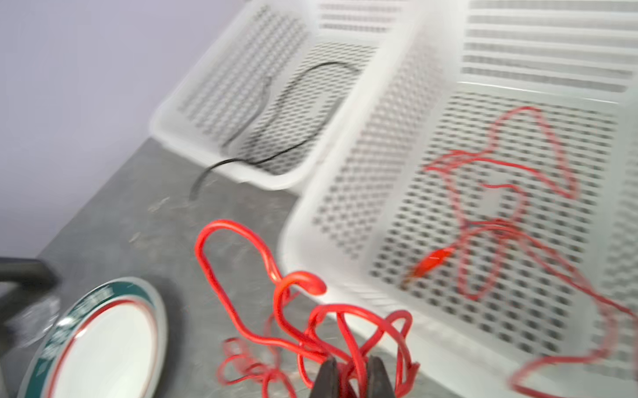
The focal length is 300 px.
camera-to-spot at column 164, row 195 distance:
0.500 meters
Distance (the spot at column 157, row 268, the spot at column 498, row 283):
0.424 meters
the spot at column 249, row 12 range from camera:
0.463 meters
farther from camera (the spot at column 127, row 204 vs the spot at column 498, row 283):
the spot at column 127, row 204
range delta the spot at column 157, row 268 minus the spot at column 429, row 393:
0.190 meters
